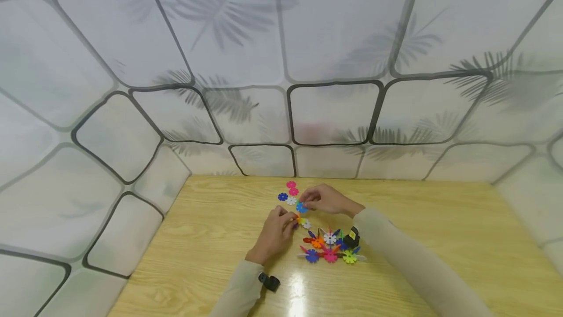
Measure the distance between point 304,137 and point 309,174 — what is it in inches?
7.06

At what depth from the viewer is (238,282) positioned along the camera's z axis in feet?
1.420

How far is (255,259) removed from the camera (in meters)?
0.479

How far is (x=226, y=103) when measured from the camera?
0.489 meters

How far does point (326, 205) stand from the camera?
20.43 inches

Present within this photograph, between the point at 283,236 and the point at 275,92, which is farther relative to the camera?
the point at 283,236

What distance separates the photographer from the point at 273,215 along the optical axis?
553 mm

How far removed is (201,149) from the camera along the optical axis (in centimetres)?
65.5

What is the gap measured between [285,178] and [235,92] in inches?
14.66

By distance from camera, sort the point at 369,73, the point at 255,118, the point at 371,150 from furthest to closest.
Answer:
the point at 371,150 → the point at 255,118 → the point at 369,73

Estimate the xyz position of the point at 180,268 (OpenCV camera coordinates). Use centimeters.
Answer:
(-25.9, 31.8, 54.6)

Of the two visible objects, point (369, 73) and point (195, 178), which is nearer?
point (369, 73)

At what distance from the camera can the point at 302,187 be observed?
692 mm

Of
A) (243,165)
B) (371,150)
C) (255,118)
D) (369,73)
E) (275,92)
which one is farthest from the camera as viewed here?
(243,165)

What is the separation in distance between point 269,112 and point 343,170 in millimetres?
312

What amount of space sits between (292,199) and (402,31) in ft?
1.693

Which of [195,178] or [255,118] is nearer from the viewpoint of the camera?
[255,118]

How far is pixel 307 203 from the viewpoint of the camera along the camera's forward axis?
0.565 metres

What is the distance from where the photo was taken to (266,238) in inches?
19.46

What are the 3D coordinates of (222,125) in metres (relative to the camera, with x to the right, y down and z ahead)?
(-0.150, -0.095, 0.547)

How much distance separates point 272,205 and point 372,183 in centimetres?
33.5

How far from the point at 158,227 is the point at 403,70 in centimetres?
76.0

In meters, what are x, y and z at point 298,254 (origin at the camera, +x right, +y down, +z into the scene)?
(0.046, 0.273, 0.540)
